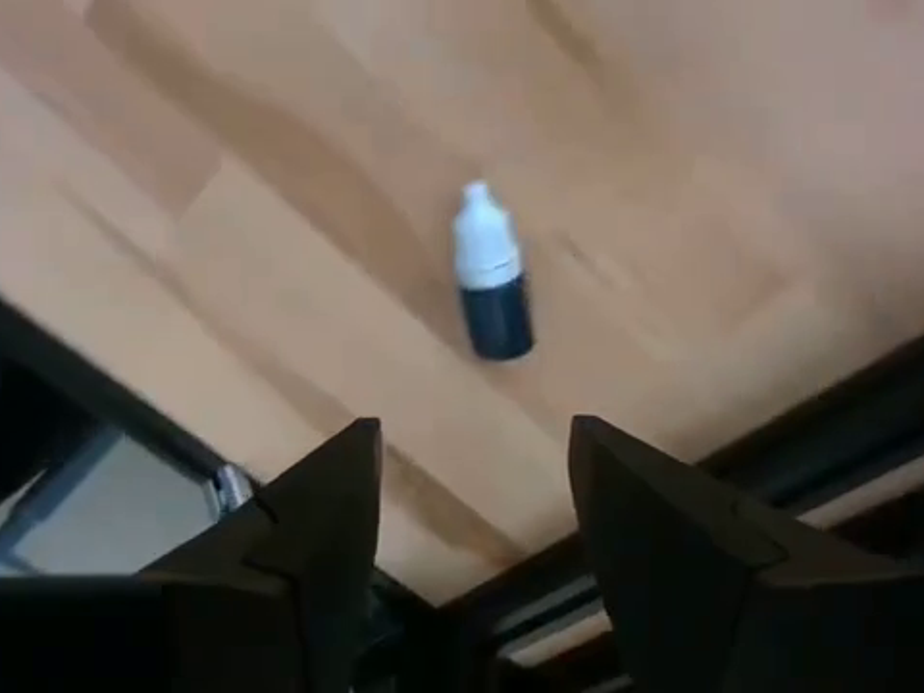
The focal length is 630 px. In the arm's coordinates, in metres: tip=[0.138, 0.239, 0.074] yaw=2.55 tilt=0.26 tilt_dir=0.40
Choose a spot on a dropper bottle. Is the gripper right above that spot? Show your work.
Dropper bottle: pixel (489, 280)
Where the gripper would land: (509, 270)
Gap right in the picture ≈ -0.005 m
Gap up in the picture ≈ -0.002 m
Picture right, in the arm's axes = (cos(yaw), sin(yaw)) = (cos(2.55), sin(2.55)) = (-0.830, 0.558)
Picture up, in the arm's axes = (-sin(yaw), cos(yaw)) = (-0.558, -0.830)
Move = gap right · picture right + gap up · picture up = -0.005 · (-0.830, 0.558) + (-0.002) · (-0.558, -0.830) = (0.005, -0.001) m
Goal = tip + move = (0.138, 0.239) + (0.005, -0.001) = (0.143, 0.238) m
Distance to move = √(0.005² + (-0.001)²) = 0.005 m
Lined up (within 0.02 m)? 0.005 < 0.02, so yes
